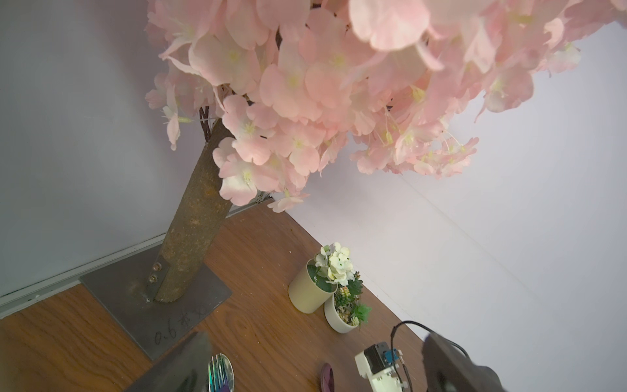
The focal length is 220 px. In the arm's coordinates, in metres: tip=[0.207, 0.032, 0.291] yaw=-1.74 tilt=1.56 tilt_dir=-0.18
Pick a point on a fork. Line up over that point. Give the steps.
Fork: pixel (219, 369)
Going straight down, the gripper lands: below the image
Gap right in the image ~ 0.040 m
Gap up in the image ~ 0.108 m
Image right, in the arm's axes = (cos(yaw), sin(yaw)) = (cos(-1.74), sin(-1.74)) = (-0.168, -0.986)
Image up, in the arm's axes = (-sin(yaw), cos(yaw)) = (0.986, -0.168)
Move = gap right * image right + gap up * image up = 0.040 * (-0.168, -0.986) + 0.108 * (0.986, -0.168) = (0.100, -0.058) m
Target = tip + move = (0.207, 0.032) + (0.100, -0.058) = (0.307, -0.026) m
Length of the move = sqrt(0.100**2 + (-0.058)**2) = 0.116 m
Lined up before moving (within 0.02 m)? 0.116 >= 0.02, so no
